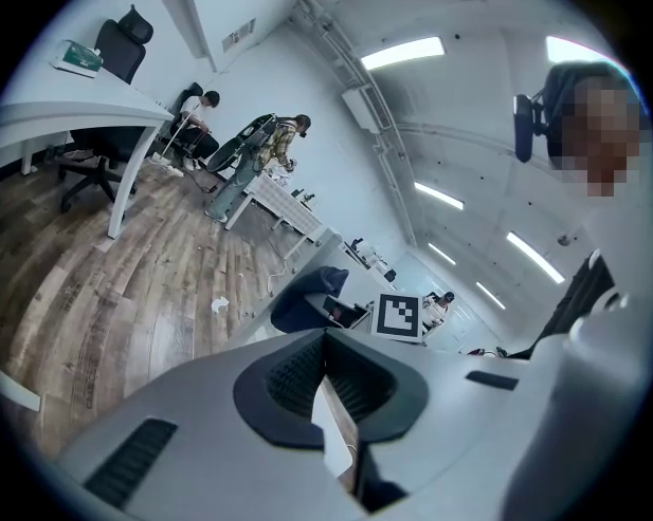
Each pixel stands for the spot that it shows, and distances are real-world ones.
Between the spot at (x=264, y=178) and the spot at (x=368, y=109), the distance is 2.42 metres.
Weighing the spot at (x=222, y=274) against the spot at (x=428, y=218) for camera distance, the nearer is the spot at (x=222, y=274).
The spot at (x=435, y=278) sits 5.10 metres from the camera.
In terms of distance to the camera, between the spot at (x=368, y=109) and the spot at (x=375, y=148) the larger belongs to the spot at (x=375, y=148).
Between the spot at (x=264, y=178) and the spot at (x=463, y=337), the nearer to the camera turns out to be the spot at (x=264, y=178).
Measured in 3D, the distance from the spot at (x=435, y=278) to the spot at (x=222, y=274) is 6.19 metres.
